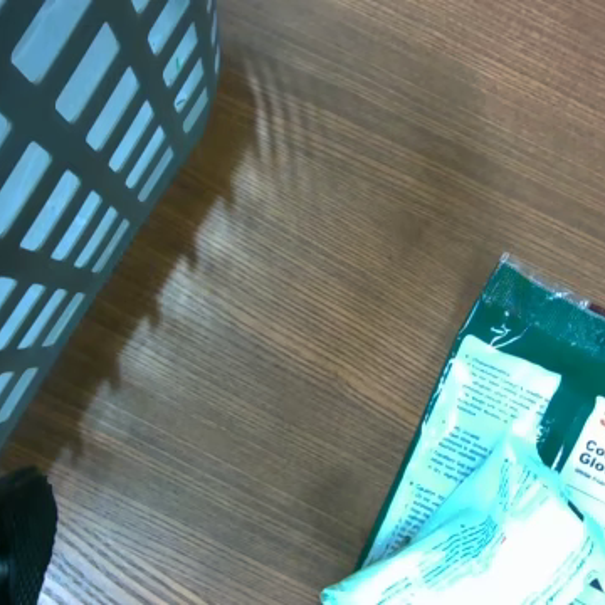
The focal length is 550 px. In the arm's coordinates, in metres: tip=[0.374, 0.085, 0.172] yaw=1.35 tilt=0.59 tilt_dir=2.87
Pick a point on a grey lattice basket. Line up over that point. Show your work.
Grey lattice basket: at (4, 116)
Going straight down, the gripper lands at: (324, 419)
Gap right in the picture ≈ -0.075 m
Gap up in the picture ≈ 0.078 m
Picture right, in the arm's axes = (cos(yaw), sin(yaw)) = (cos(1.35), sin(1.35)) = (0.219, 0.976)
Picture up, in the arm's axes = (-sin(yaw), cos(yaw)) = (-0.976, 0.219)
Move = gap right × picture right + gap up × picture up = -0.075 × (0.219, 0.976) + 0.078 × (-0.976, 0.219) = (-0.093, -0.056) m
Goal = tip + move = (0.374, 0.085) + (-0.093, -0.056) = (0.281, 0.029) m
Length of the move = √((-0.093)² + (-0.056)²) = 0.109 m
Lined up already (within 0.02 m)? 0.109 ≥ 0.02, so no
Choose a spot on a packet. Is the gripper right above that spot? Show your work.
Packet: at (560, 377)
Going straight down, the gripper lands at: (324, 419)
Gap right in the picture ≈ 0.117 m
Gap up in the picture ≈ 0.022 m
Picture right, in the arm's axes = (cos(yaw), sin(yaw)) = (cos(1.35), sin(1.35)) = (0.219, 0.976)
Picture up, in the arm's axes = (-sin(yaw), cos(yaw)) = (-0.976, 0.219)
Move = gap right × picture right + gap up × picture up = 0.117 × (0.219, 0.976) + 0.022 × (-0.976, 0.219) = (0.004, 0.119) m
Goal = tip + move = (0.374, 0.085) + (0.004, 0.119) = (0.378, 0.204) m
Length of the move = √(0.004² + 0.119²) = 0.119 m
Lined up (within 0.02 m)? 0.119 ≥ 0.02, so no
